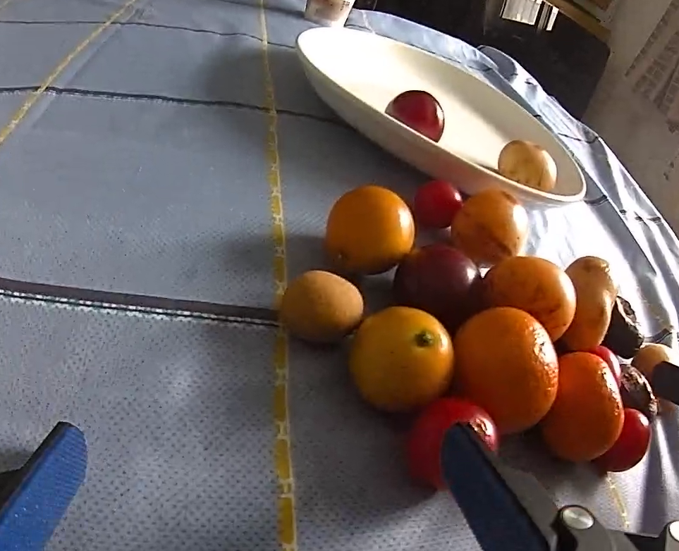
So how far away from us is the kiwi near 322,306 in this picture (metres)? 0.148 metres
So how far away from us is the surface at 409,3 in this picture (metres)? 1.136 metres
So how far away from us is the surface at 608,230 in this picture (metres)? 0.364 metres
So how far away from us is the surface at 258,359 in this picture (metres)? 0.146 metres
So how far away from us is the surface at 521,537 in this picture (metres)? 0.069 metres
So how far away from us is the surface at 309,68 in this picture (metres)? 0.257 metres
